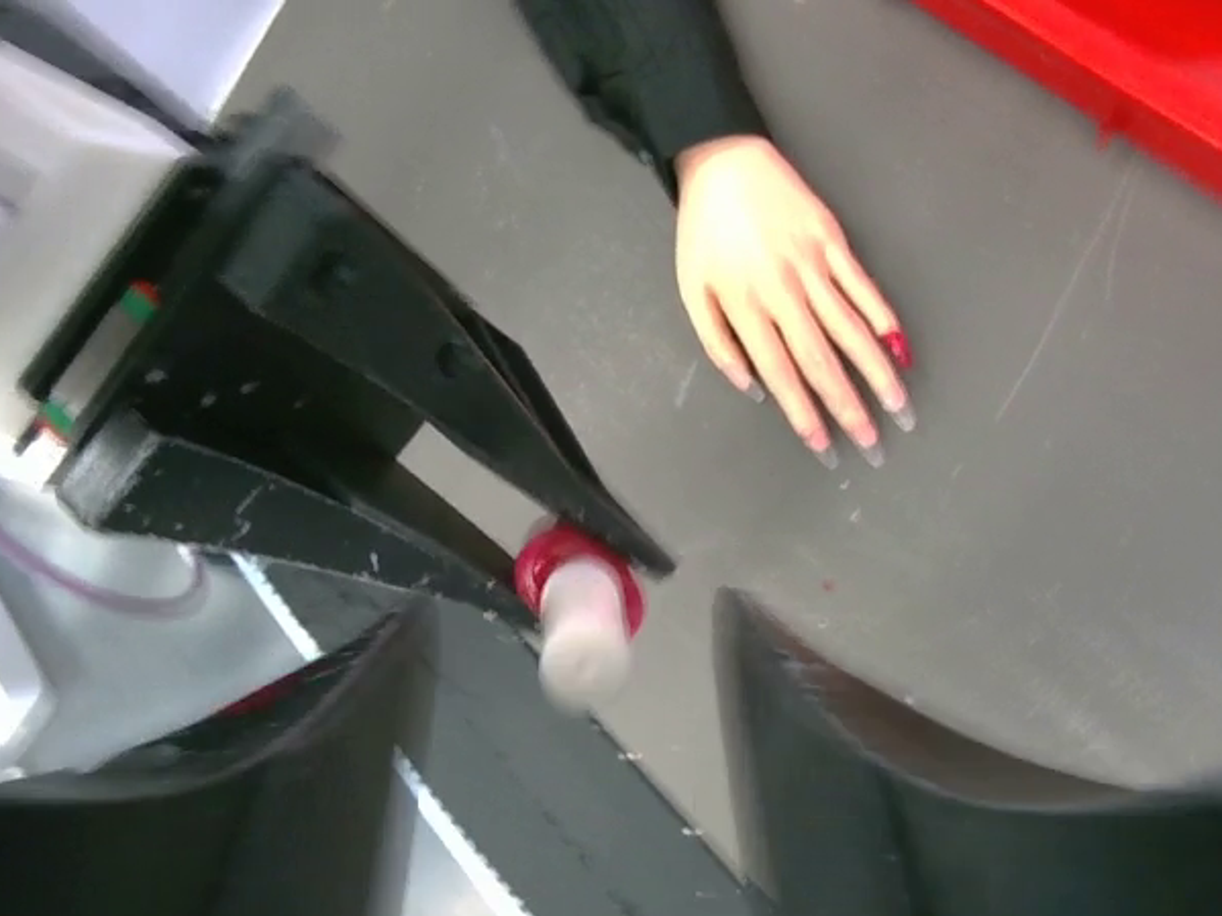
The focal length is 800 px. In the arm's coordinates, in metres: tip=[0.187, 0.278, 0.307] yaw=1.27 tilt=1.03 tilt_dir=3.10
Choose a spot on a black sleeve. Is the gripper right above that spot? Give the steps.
Black sleeve: pixel (649, 66)
Going straight down, the gripper lands at: (589, 604)
Error right in the picture ≈ -0.064 m, ignoring height (the point only appears right of the landing spot because of the viewpoint)
Error up in the picture ≈ 0.271 m
Picture right, in the arm's axes = (cos(yaw), sin(yaw)) = (cos(1.27), sin(1.27)) = (0.296, 0.955)
Picture up, in the arm's axes = (-sin(yaw), cos(yaw)) = (-0.955, 0.296)
Move = error right × picture right + error up × picture up = -0.064 × (0.296, 0.955) + 0.271 × (-0.955, 0.296) = (-0.278, 0.019) m
Target = tip + move = (0.187, 0.278) + (-0.278, 0.019) = (-0.091, 0.297) m
Length of the move = √((-0.278)² + 0.019²) = 0.279 m
Lined up (within 0.02 m)? 0.279 ≥ 0.02, so no
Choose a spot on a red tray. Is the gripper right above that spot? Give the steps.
Red tray: pixel (1157, 70)
Going straight down, the gripper lands at: (589, 604)
Error right in the picture ≈ 0.148 m
Error up in the picture ≈ 0.198 m
Picture right, in the arm's axes = (cos(yaw), sin(yaw)) = (cos(1.27), sin(1.27)) = (0.296, 0.955)
Picture up, in the arm's axes = (-sin(yaw), cos(yaw)) = (-0.955, 0.296)
Move = error right × picture right + error up × picture up = 0.148 × (0.296, 0.955) + 0.198 × (-0.955, 0.296) = (-0.145, 0.200) m
Target = tip + move = (0.187, 0.278) + (-0.145, 0.200) = (0.042, 0.478) m
Length of the move = √((-0.145)² + 0.200²) = 0.247 m
Lined up (within 0.02 m)? 0.247 ≥ 0.02, so no
